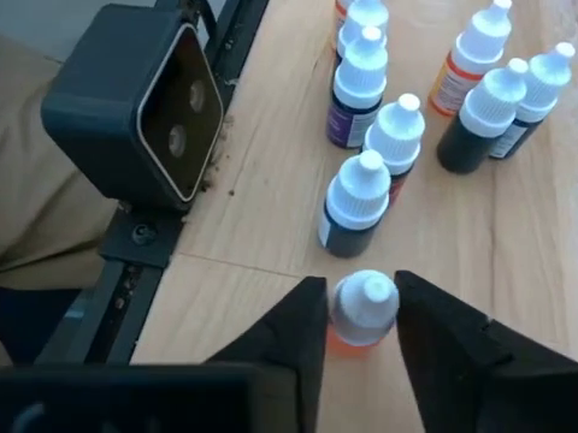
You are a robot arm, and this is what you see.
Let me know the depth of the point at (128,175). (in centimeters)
Roughly 11 cm.
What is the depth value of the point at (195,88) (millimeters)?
125 mm.
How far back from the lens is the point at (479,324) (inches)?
About 3 in from the camera.
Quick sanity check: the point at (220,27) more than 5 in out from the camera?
Yes.
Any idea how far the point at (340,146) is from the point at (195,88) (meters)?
They're about 0.06 m apart.
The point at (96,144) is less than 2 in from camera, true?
No.
